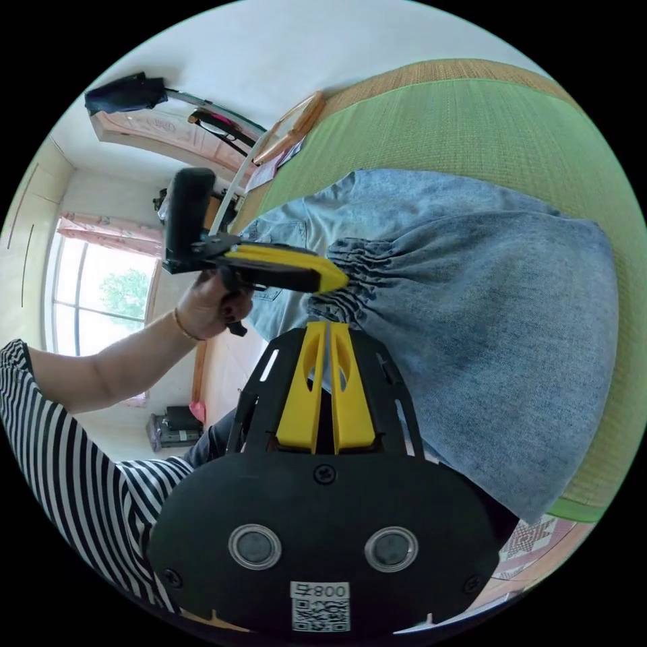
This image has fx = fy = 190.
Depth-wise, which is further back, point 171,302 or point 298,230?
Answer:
Point 171,302 is more distant.
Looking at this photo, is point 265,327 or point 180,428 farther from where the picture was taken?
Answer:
Point 180,428 is farther.
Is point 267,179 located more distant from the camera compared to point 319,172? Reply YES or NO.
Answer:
YES
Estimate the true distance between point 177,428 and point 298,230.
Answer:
Estimated: 486.9 centimeters.
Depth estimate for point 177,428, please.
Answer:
Roughly 310.6 centimeters.
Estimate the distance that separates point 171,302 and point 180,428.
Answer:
Roughly 275.0 centimeters.
